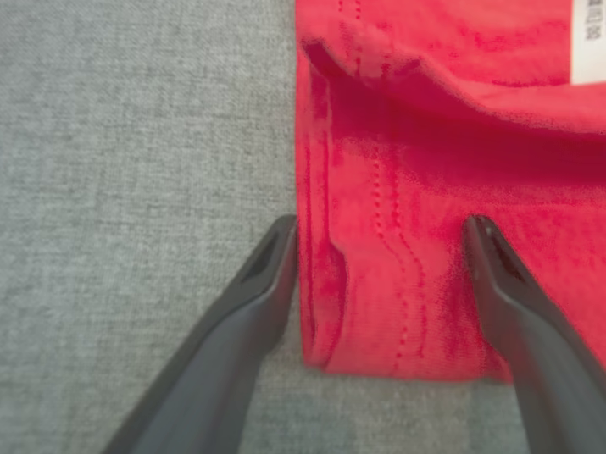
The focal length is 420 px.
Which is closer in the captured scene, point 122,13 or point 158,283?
point 158,283

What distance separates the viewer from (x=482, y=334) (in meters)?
0.088

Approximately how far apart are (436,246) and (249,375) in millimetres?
49

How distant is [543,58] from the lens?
10.4cm

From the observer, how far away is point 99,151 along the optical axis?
0.104 m

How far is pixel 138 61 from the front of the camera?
11.1 centimetres

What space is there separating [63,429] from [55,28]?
99 millimetres

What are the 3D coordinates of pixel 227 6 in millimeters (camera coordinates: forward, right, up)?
(116, -21, 62)

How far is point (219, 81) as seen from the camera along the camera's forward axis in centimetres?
10.8

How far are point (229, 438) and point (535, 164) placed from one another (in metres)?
0.090

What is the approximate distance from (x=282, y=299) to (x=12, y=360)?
0.184 feet

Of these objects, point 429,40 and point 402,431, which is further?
point 429,40

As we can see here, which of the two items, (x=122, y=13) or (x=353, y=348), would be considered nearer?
(x=353, y=348)

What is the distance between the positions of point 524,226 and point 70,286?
0.339 ft

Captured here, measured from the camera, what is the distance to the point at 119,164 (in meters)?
0.102

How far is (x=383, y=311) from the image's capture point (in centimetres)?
8.8

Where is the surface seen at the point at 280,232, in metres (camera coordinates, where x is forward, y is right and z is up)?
(0.093, -0.005, -0.001)

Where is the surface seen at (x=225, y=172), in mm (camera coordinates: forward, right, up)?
(100, -18, 13)

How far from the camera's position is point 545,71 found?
0.102 m

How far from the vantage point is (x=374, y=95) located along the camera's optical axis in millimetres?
102

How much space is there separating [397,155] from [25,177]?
3.43 inches
